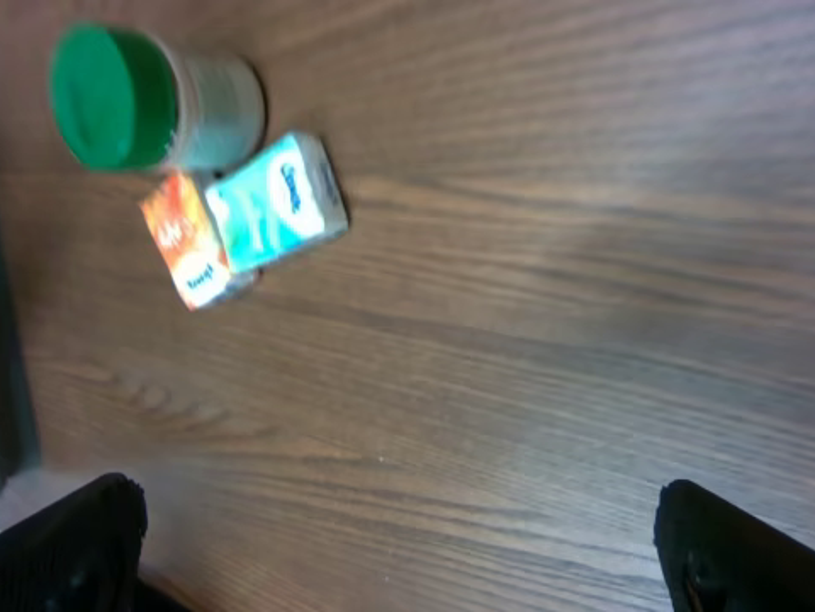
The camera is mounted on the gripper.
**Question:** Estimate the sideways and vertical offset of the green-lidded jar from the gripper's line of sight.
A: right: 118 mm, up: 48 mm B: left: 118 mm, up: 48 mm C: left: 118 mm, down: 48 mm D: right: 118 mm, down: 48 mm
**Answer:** B

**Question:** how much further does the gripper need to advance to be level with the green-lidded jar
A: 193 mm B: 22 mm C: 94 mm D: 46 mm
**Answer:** A

